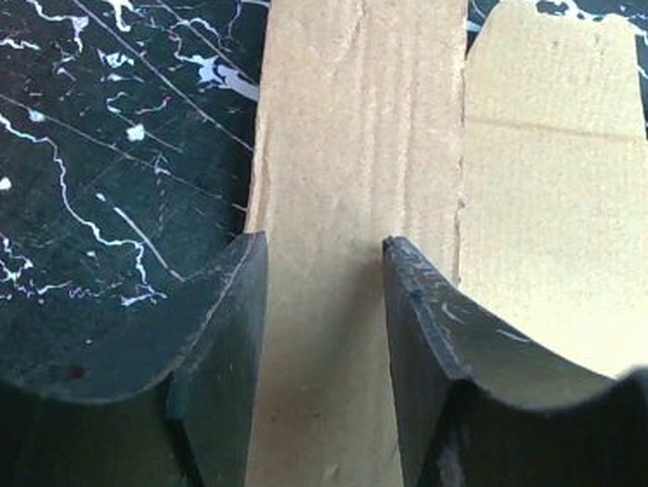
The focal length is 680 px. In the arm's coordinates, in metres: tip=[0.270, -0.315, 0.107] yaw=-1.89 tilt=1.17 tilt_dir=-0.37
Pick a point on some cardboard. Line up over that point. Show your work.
Cardboard: at (361, 85)
Going straight down, the gripper lands at: (321, 255)
Error right in the picture ≈ 0.009 m
Error up in the picture ≈ 0.041 m
Picture right, in the arm's axes = (cos(yaw), sin(yaw)) = (cos(-1.89), sin(-1.89)) = (-0.314, -0.949)
Picture up, in the arm's axes = (-sin(yaw), cos(yaw)) = (0.949, -0.314)
Move = error right × picture right + error up × picture up = 0.009 × (-0.314, -0.949) + 0.041 × (0.949, -0.314) = (0.036, -0.021) m
Goal = tip + move = (0.270, -0.315) + (0.036, -0.021) = (0.306, -0.336) m
Length of the move = √(0.036² + (-0.021)²) = 0.042 m
Already lined up (within 0.02 m)? 0.042 ≥ 0.02, so no
